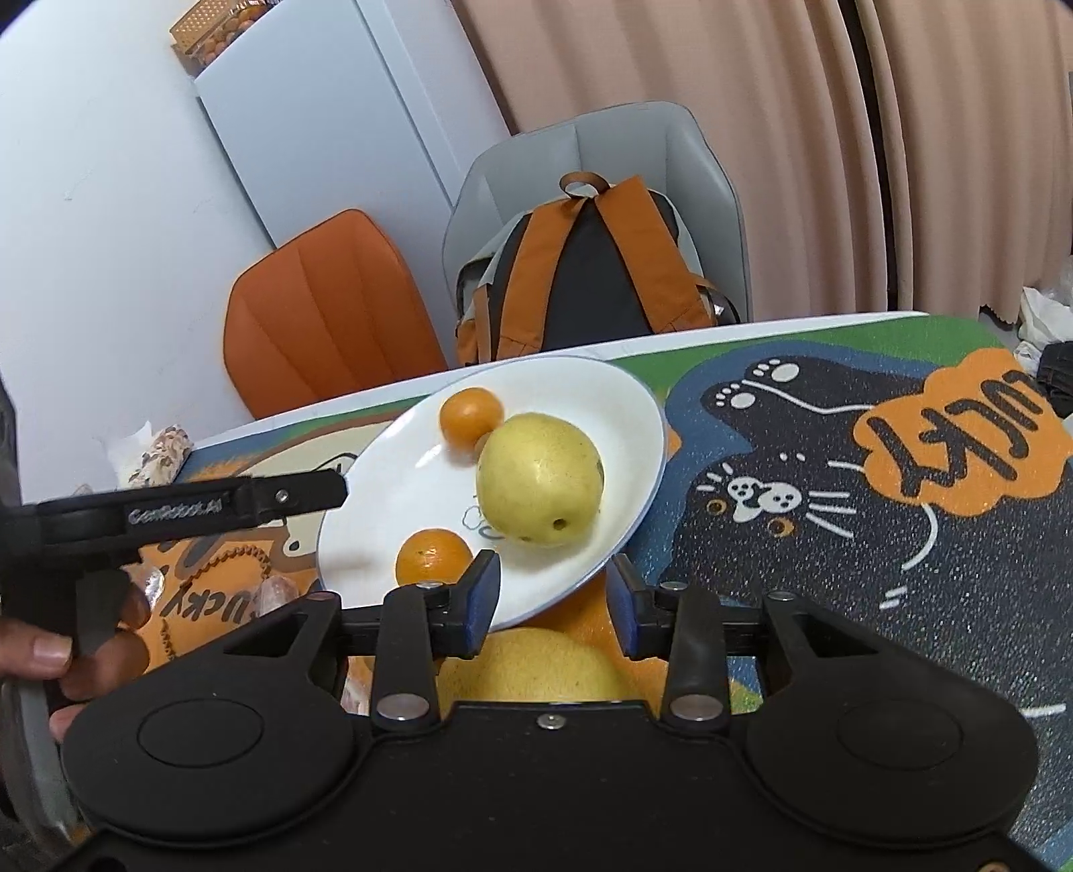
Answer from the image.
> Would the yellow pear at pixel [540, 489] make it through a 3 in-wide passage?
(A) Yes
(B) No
A
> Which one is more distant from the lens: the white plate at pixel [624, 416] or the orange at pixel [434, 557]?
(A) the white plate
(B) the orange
A
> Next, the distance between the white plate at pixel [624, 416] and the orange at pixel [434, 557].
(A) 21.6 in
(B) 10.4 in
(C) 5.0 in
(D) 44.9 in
C
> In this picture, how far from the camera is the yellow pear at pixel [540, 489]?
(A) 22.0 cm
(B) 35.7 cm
A
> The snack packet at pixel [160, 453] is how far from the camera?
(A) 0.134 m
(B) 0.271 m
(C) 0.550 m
C
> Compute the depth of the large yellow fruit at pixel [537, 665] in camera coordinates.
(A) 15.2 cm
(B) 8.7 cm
A
